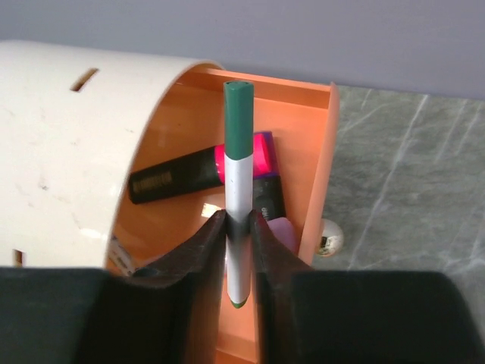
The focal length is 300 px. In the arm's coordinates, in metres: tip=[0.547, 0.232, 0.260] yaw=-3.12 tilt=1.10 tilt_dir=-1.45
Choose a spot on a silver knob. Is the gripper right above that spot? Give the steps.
Silver knob: pixel (330, 239)
Where the gripper would land: (237, 217)
Error right in the image ≈ 0.046 m
Error up in the image ≈ -0.011 m
Image right, in the arm's axes = (cos(yaw), sin(yaw)) = (cos(-3.12), sin(-3.12)) = (-1.000, -0.022)
Image up, in the arm's axes = (-sin(yaw), cos(yaw)) = (0.022, -1.000)
Move = error right × image right + error up × image up = 0.046 × (-1.000, -0.022) + (-0.011) × (0.022, -1.000) = (-0.046, 0.010) m
Goal = tip + move = (0.547, 0.232) + (-0.046, 0.010) = (0.501, 0.242) m
Distance to move = √((-0.046)² + 0.010²) = 0.047 m
Lined up (within 0.02 m)? 0.047 ≥ 0.02, so no
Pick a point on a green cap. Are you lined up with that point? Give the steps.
Green cap: pixel (239, 121)
Where the gripper would land: (237, 217)
Error right in the image ≈ 0.011 m
Error up in the image ≈ 0.033 m
Image right, in the arm's axes = (cos(yaw), sin(yaw)) = (cos(-3.12), sin(-3.12)) = (-1.000, -0.022)
Image up, in the arm's axes = (-sin(yaw), cos(yaw)) = (0.022, -1.000)
Move = error right × image right + error up × image up = 0.011 × (-1.000, -0.022) + 0.033 × (0.022, -1.000) = (-0.010, -0.033) m
Goal = tip + move = (0.547, 0.232) + (-0.010, -0.033) = (0.537, 0.199) m
Distance to move = √((-0.010)² + (-0.033)²) = 0.034 m
Lined up (within 0.02 m)? 0.034 ≥ 0.02, so no
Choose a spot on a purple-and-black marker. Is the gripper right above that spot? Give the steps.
Purple-and-black marker: pixel (267, 193)
Where the gripper would land: (237, 217)
Error right in the image ≈ 0.008 m
Error up in the image ≈ 0.020 m
Image right, in the arm's axes = (cos(yaw), sin(yaw)) = (cos(-3.12), sin(-3.12)) = (-1.000, -0.022)
Image up, in the arm's axes = (-sin(yaw), cos(yaw)) = (0.022, -1.000)
Move = error right × image right + error up × image up = 0.008 × (-1.000, -0.022) + 0.020 × (0.022, -1.000) = (-0.008, -0.020) m
Goal = tip + move = (0.547, 0.232) + (-0.008, -0.020) = (0.539, 0.212) m
Distance to move = √((-0.008)² + (-0.020)²) = 0.022 m
Lined up (within 0.02 m)? 0.022 ≥ 0.02, so no
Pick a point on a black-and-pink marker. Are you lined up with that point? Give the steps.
Black-and-pink marker: pixel (178, 177)
Where the gripper would land: (237, 217)
Error right in the image ≈ -0.050 m
Error up in the image ≈ 0.031 m
Image right, in the arm's axes = (cos(yaw), sin(yaw)) = (cos(-3.12), sin(-3.12)) = (-1.000, -0.022)
Image up, in the arm's axes = (-sin(yaw), cos(yaw)) = (0.022, -1.000)
Move = error right × image right + error up × image up = -0.050 × (-1.000, -0.022) + 0.031 × (0.022, -1.000) = (0.051, -0.030) m
Goal = tip + move = (0.547, 0.232) + (0.051, -0.030) = (0.598, 0.202) m
Distance to move = √(0.051² + (-0.030)²) = 0.059 m
Lined up (within 0.02 m)? 0.059 ≥ 0.02, so no
